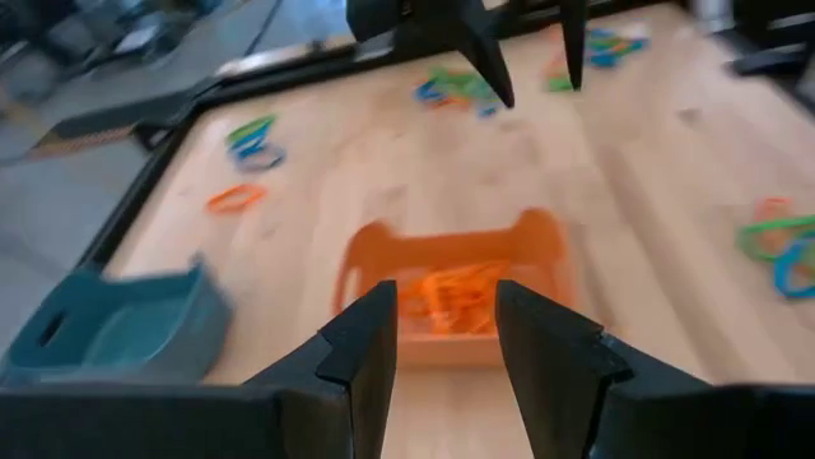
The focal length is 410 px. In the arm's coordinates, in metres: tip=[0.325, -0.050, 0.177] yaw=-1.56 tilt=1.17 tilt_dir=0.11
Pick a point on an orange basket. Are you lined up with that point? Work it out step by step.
Orange basket: at (386, 255)
Where the gripper would land, going straight down: below the picture
Error right in the picture ≈ -0.064 m
Error up in the picture ≈ 0.163 m
Picture right, in the arm's axes = (cos(yaw), sin(yaw)) = (cos(-1.56), sin(-1.56)) = (0.011, -1.000)
Picture up, in the arm's axes = (-sin(yaw), cos(yaw)) = (1.000, 0.011)
Move = error right · picture right + error up · picture up = -0.064 · (0.011, -1.000) + 0.163 · (1.000, 0.011) = (0.162, 0.066) m
Goal = tip + move = (0.325, -0.050) + (0.162, 0.066) = (0.487, 0.016) m
Distance to move = √(0.162² + 0.066²) = 0.175 m
Lined up (within 0.02 m)? 0.175 ≥ 0.02, so no
